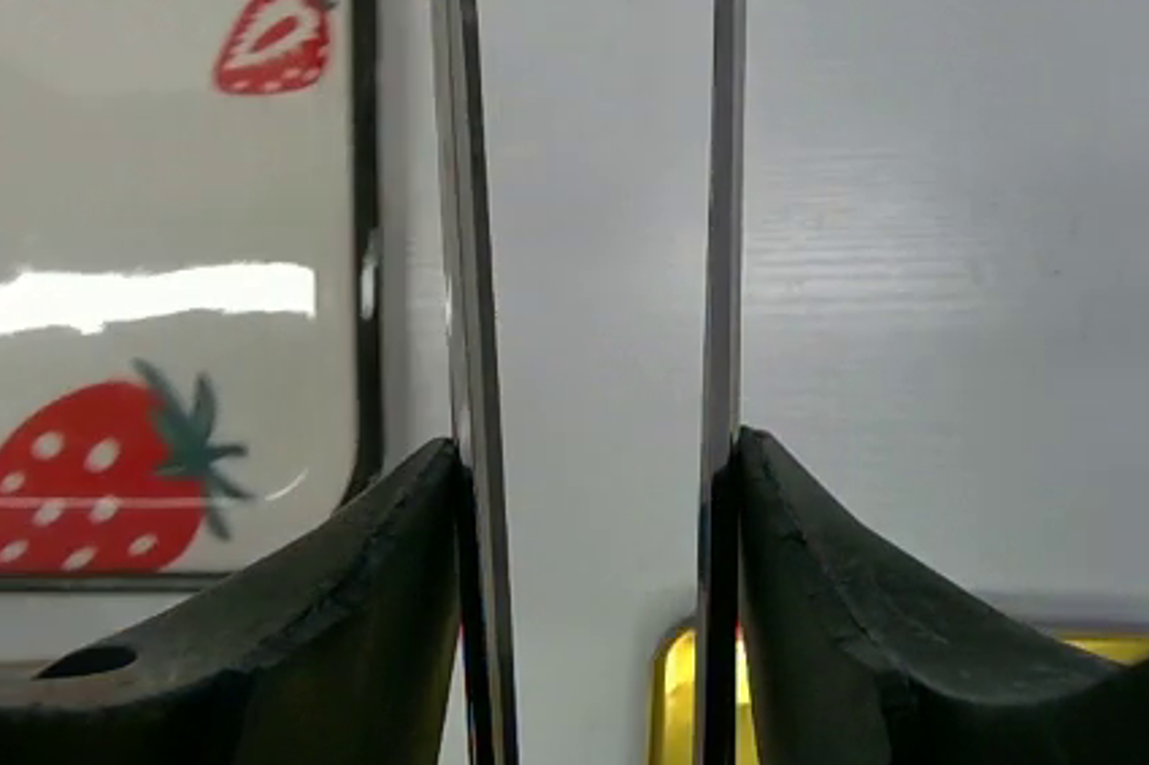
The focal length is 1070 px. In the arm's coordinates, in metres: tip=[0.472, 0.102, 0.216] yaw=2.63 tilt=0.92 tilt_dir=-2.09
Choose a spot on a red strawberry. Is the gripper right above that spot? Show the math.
Red strawberry: pixel (106, 482)
Going straight down, the gripper lands at: (622, 413)
Error right in the image ≈ -0.153 m
Error up in the image ≈ -0.018 m
Image right, in the arm's axes = (cos(yaw), sin(yaw)) = (cos(2.63), sin(2.63)) = (-0.872, 0.490)
Image up, in the arm's axes = (-sin(yaw), cos(yaw)) = (-0.490, -0.872)
Move = error right × image right + error up × image up = -0.153 × (-0.872, 0.490) + (-0.018) × (-0.490, -0.872) = (0.142, -0.059) m
Goal = tip + move = (0.472, 0.102) + (0.142, -0.059) = (0.614, 0.043) m
Distance to move = √(0.142² + (-0.059)²) = 0.154 m
Lined up (within 0.02 m)? 0.154 ≥ 0.02, so no
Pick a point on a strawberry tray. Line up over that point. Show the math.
Strawberry tray: pixel (77, 333)
Going straight down, the gripper lands at: (622, 413)
Error right in the image ≈ -0.160 m
Error up in the image ≈ 0.025 m
Image right, in the arm's axes = (cos(yaw), sin(yaw)) = (cos(2.63), sin(2.63)) = (-0.872, 0.490)
Image up, in the arm's axes = (-sin(yaw), cos(yaw)) = (-0.490, -0.872)
Move = error right × image right + error up × image up = -0.160 × (-0.872, 0.490) + 0.025 × (-0.490, -0.872) = (0.127, -0.100) m
Goal = tip + move = (0.472, 0.102) + (0.127, -0.100) = (0.599, 0.002) m
Distance to move = √(0.127² + (-0.100)²) = 0.162 m
Lined up before the move (within 0.02 m)? 0.162 ≥ 0.02, so no
